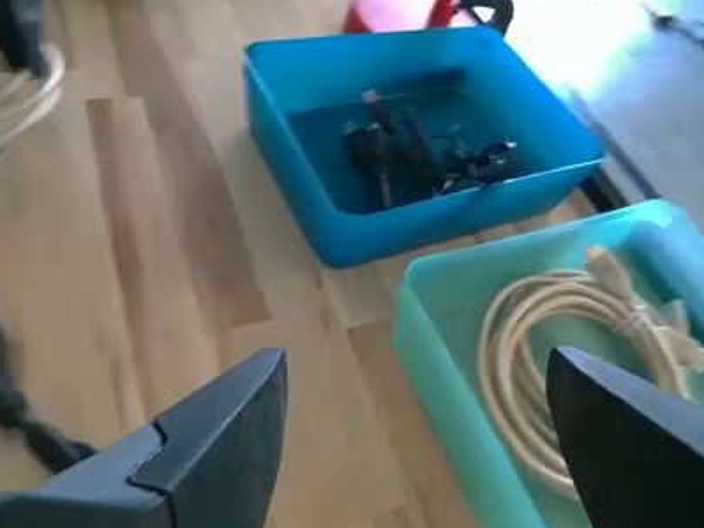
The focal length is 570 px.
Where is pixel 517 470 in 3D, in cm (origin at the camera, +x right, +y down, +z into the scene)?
(10.4, 12.9, 35.1)

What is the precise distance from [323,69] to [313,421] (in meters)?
0.300

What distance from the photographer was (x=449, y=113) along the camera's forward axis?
558 mm

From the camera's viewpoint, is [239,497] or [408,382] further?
[408,382]

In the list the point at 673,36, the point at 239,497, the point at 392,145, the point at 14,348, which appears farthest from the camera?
the point at 673,36

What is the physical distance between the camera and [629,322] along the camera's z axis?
395mm

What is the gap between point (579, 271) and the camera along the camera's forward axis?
42.1 centimetres

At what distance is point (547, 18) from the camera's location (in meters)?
2.671

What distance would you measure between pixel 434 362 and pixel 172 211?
0.222 metres

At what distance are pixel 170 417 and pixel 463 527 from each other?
29.9cm

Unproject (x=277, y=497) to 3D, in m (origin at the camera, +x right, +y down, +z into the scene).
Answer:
(-0.041, 0.130, 0.317)

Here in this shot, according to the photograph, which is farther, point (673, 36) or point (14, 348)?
point (673, 36)

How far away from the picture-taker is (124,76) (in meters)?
0.494

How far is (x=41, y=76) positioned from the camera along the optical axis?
0.384 meters

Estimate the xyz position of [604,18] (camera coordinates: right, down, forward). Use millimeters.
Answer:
(1254, -1218, 2790)

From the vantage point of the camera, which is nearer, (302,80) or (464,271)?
(464,271)

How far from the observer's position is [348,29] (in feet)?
1.982

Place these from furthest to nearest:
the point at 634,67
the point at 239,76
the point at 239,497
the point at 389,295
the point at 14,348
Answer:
the point at 634,67 > the point at 239,76 > the point at 389,295 > the point at 14,348 > the point at 239,497

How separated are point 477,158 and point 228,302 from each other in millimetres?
211

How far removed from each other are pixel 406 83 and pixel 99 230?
31.3 cm

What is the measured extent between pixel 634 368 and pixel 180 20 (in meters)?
0.509

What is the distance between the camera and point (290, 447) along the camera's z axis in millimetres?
336

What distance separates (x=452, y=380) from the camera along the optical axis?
0.316m
